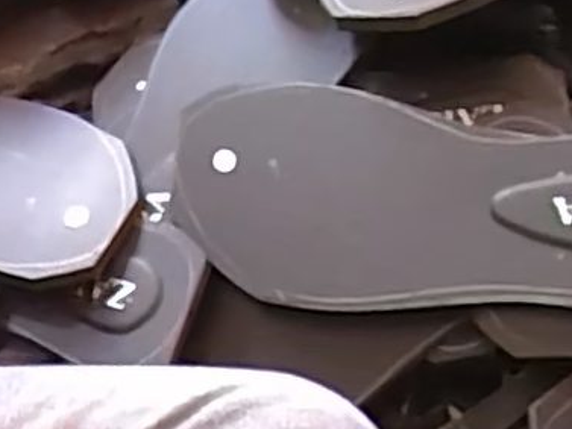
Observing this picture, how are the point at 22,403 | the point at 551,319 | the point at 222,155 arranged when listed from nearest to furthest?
the point at 22,403
the point at 551,319
the point at 222,155

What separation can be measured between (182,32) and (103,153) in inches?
3.58

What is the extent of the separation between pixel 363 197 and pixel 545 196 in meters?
0.079

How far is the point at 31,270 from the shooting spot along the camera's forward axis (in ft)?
1.451

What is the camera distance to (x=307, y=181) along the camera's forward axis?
45.2 centimetres

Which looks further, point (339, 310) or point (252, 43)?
point (252, 43)

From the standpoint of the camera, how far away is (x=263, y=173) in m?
0.461

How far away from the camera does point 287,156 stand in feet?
1.501

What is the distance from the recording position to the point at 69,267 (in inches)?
17.48

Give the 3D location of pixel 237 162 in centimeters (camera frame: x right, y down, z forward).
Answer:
(-2.3, -2.5, 46.4)

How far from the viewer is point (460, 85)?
482mm

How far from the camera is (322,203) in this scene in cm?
44.8

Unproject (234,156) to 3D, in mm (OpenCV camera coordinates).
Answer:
(-25, -28, 464)

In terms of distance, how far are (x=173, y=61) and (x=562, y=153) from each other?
0.219 m

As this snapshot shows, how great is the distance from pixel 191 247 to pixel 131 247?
0.094ft

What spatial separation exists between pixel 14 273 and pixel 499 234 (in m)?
0.219

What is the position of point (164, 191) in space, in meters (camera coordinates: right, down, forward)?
(-0.061, -0.011, 0.483)

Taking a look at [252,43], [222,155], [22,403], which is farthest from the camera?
[252,43]

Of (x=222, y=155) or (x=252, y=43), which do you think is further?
(x=252, y=43)

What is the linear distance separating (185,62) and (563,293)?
0.784 ft

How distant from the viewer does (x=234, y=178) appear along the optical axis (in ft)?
1.524

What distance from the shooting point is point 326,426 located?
1.166 feet
